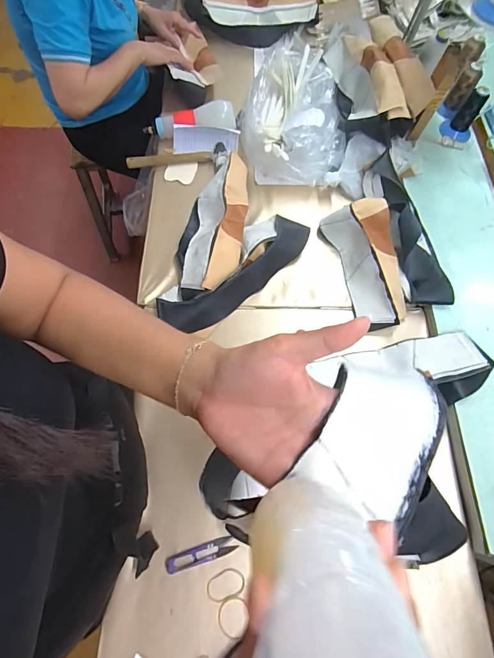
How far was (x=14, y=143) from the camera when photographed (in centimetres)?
171.9

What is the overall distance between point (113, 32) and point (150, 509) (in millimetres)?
929

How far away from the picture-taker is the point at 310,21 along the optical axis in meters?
0.886

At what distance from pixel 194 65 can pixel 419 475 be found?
3.369 feet

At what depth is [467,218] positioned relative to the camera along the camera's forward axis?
72.9 cm

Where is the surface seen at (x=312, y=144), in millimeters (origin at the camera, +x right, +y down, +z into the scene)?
(132, -379, 702)

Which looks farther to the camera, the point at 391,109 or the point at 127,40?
the point at 127,40

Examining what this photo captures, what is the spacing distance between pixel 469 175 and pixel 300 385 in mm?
773

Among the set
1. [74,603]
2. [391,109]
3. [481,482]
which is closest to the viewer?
[74,603]

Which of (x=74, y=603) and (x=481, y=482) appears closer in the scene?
(x=74, y=603)

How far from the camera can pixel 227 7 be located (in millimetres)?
864

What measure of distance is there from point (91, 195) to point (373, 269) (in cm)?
97.3

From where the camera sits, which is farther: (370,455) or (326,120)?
(326,120)

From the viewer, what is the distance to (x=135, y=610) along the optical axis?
1.862 ft

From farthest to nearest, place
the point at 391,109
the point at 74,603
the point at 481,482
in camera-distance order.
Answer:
the point at 391,109, the point at 481,482, the point at 74,603

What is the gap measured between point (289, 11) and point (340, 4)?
0.163m

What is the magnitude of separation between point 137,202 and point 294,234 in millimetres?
548

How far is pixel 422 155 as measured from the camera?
2.517 ft

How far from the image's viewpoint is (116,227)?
4.902ft

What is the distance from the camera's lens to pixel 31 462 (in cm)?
21.9

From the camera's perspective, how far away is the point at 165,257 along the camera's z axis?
719mm

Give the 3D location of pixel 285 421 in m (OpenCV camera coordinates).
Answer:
(0.026, 0.058, 0.261)

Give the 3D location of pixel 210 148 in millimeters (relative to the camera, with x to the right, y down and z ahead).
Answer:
(-85, -424, 804)
